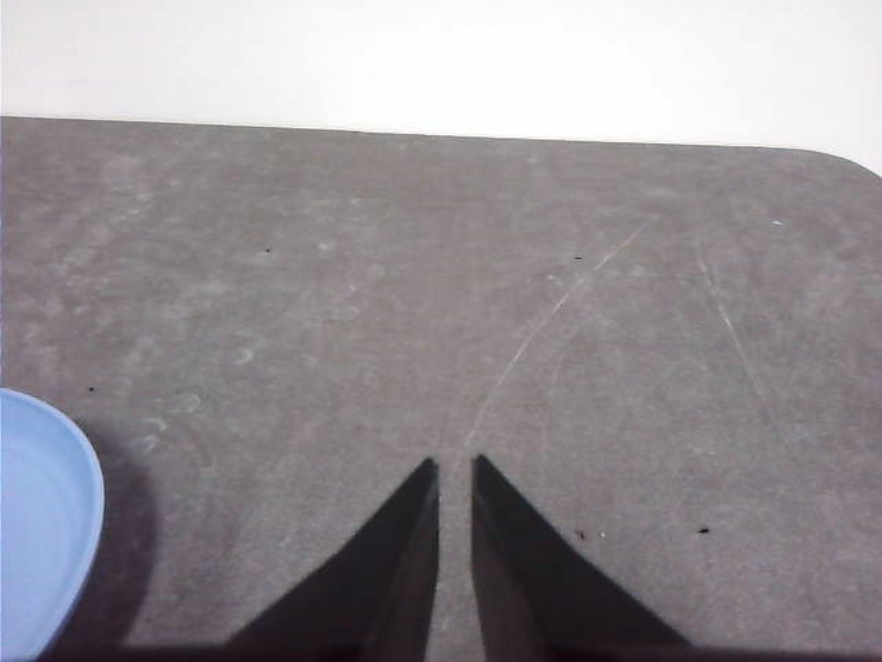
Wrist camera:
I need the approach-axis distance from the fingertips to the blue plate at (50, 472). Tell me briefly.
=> Approximately 10.8 centimeters.
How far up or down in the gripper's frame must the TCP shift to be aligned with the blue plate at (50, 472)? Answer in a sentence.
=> Move the gripper 7.2 centimeters down.
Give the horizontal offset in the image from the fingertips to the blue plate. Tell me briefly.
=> 16.1 centimeters to the left or so.
